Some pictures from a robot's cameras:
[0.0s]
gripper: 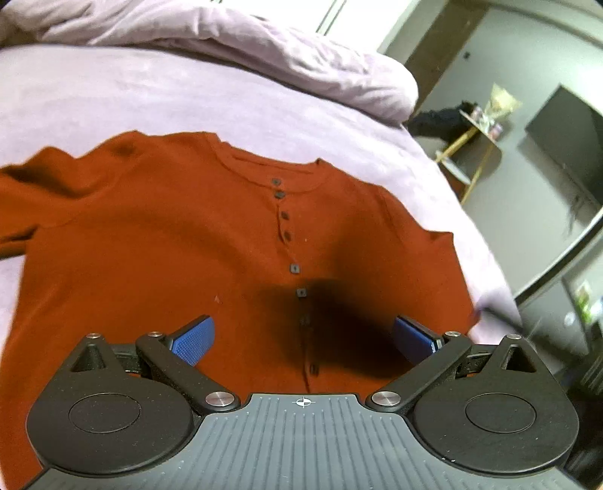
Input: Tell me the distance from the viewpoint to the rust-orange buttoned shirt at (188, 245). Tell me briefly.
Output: 22.7 cm.
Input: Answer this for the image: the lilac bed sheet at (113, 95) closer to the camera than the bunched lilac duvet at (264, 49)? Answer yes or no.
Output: Yes
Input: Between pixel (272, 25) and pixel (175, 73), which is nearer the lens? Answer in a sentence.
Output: Pixel (175, 73) is nearer.
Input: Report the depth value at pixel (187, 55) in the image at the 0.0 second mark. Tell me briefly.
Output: Looks like 59.0 cm.
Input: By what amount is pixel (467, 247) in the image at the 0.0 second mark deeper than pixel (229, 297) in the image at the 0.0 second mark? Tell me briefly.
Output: 29.8 cm behind.
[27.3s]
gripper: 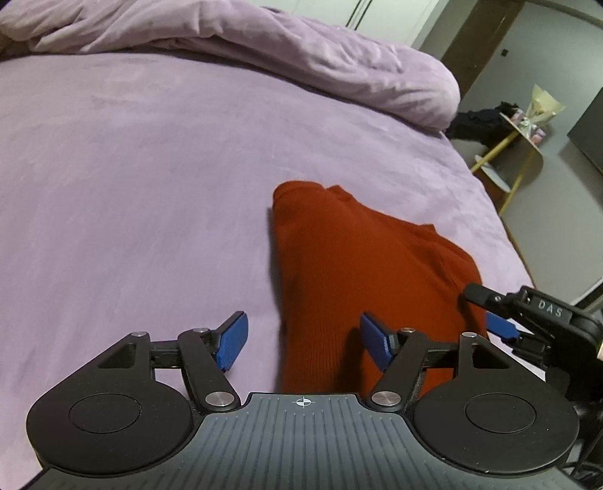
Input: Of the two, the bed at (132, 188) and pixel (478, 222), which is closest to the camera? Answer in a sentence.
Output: That would be the bed at (132, 188).
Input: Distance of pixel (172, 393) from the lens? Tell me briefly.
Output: 6.0 cm, roughly.
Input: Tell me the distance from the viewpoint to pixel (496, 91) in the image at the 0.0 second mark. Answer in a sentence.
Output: The camera is 151.0 cm from pixel (496, 91) in the image at the 0.0 second mark.
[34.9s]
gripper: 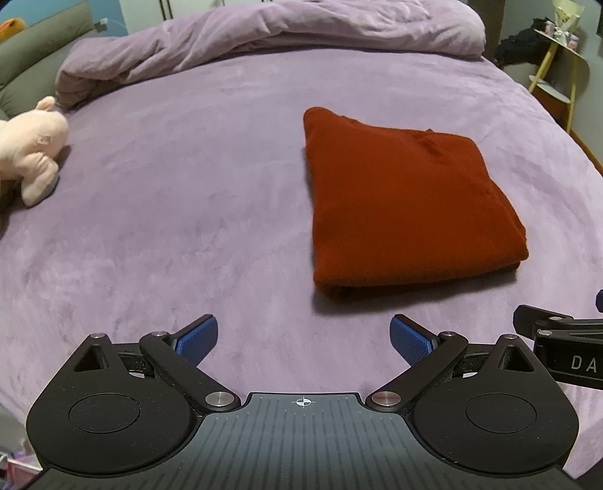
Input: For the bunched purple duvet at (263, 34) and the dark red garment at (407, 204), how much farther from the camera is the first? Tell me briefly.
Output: About 42.0 cm.
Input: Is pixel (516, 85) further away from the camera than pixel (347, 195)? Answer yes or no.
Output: Yes
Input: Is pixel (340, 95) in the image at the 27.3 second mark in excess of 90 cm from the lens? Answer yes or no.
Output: No
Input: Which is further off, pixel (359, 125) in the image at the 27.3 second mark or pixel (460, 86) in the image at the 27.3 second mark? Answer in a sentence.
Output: Pixel (460, 86) in the image at the 27.3 second mark is the more distant one.
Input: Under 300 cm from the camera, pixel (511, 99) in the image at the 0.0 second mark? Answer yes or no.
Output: Yes
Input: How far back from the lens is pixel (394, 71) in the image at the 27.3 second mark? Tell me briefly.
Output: Maybe 63.5 cm.
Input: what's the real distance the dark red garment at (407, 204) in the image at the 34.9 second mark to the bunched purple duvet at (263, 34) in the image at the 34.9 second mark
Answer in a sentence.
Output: The distance is about 77.5 cm.
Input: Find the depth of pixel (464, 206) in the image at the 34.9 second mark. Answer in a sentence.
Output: Pixel (464, 206) in the image at the 34.9 second mark sits about 24.0 cm away.
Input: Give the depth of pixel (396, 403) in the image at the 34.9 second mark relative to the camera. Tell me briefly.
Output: Estimated at 6.0 cm.
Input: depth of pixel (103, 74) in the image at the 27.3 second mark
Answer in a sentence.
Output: The camera is 36.7 cm from pixel (103, 74) in the image at the 27.3 second mark.
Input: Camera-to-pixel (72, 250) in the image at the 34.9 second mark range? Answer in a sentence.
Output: The camera is 31.3 cm from pixel (72, 250) in the image at the 34.9 second mark.
